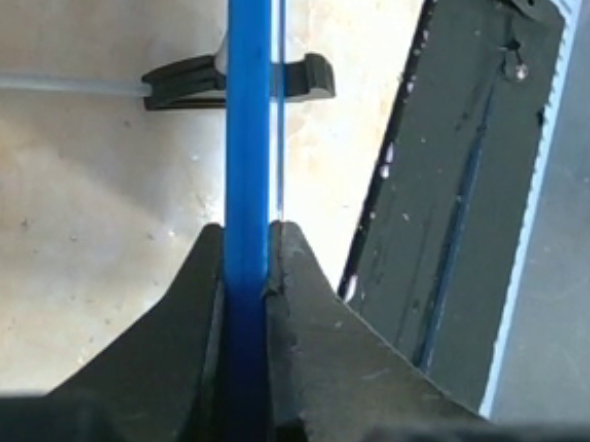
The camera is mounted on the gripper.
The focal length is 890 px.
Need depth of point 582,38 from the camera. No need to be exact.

Point 582,38 sits about 0.55m away.

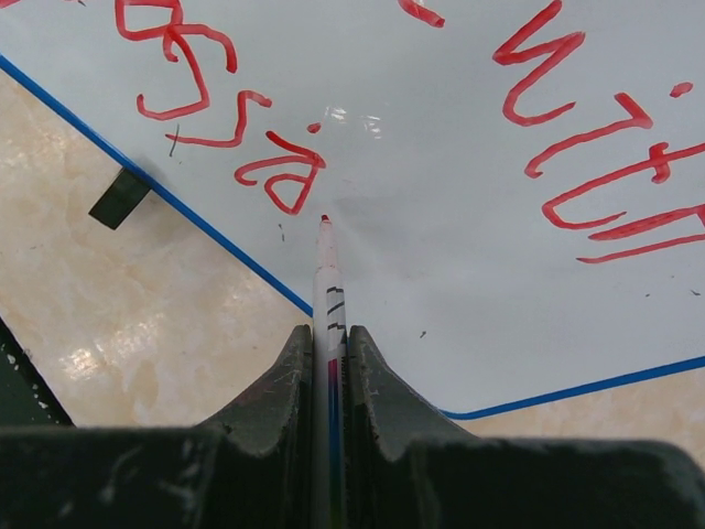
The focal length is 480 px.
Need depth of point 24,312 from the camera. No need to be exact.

Point 24,312 sits about 0.24m away.

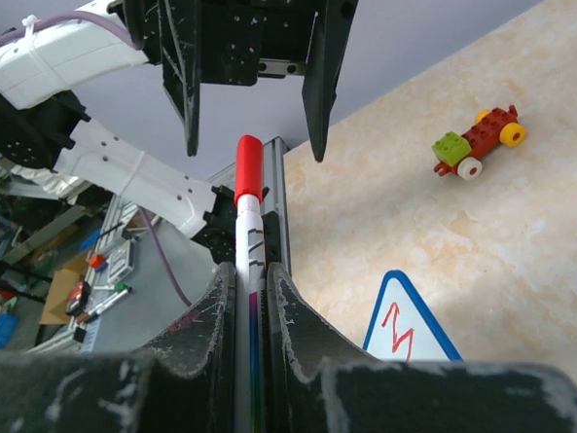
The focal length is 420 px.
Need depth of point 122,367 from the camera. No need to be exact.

Point 122,367 sits about 0.03m away.

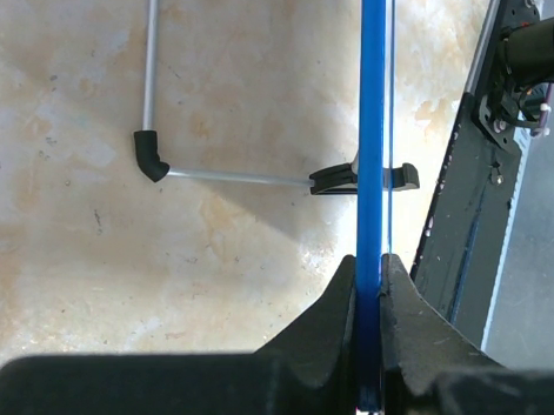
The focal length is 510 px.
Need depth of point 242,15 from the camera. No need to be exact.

Point 242,15 sits about 0.31m away.

